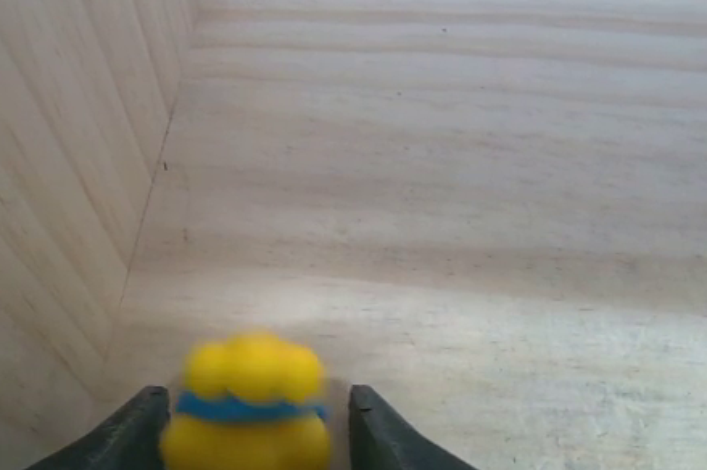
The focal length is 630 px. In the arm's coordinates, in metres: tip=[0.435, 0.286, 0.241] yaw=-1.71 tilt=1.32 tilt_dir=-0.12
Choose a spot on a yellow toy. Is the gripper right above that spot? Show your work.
Yellow toy: pixel (243, 440)
Going straight down, the gripper lands at: (257, 402)
Error right in the image ≈ 0.002 m
Error up in the image ≈ -0.018 m
Image right, in the arm's axes = (cos(yaw), sin(yaw)) = (cos(-1.71), sin(-1.71)) = (-0.139, -0.990)
Image up, in the arm's axes = (-sin(yaw), cos(yaw)) = (0.990, -0.139)
Move = error right × image right + error up × image up = 0.002 × (-0.139, -0.990) + (-0.018) × (0.990, -0.139) = (-0.018, 0.001) m
Goal = tip + move = (0.435, 0.286) + (-0.018, 0.001) = (0.417, 0.287) m
Distance to move = √((-0.018)² + 0.001²) = 0.018 m
Lined up (within 0.02 m)? 0.018 < 0.02, so yes
